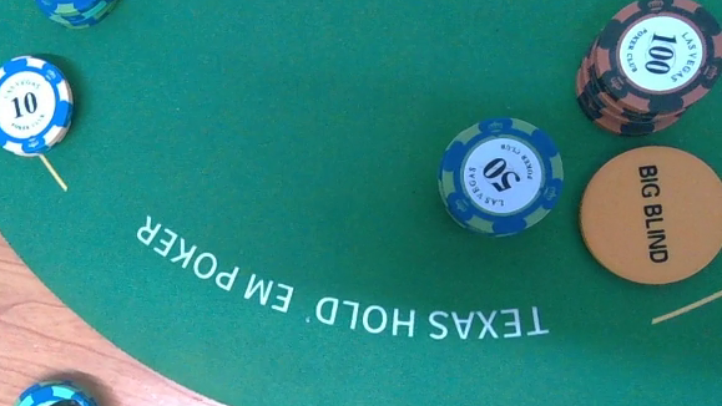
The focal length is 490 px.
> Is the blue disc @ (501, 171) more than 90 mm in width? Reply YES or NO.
NO
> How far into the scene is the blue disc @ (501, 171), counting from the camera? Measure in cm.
roughly 17 cm
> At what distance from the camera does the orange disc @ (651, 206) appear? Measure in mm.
roughly 171 mm
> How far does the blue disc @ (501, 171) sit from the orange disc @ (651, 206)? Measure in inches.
roughly 2 in
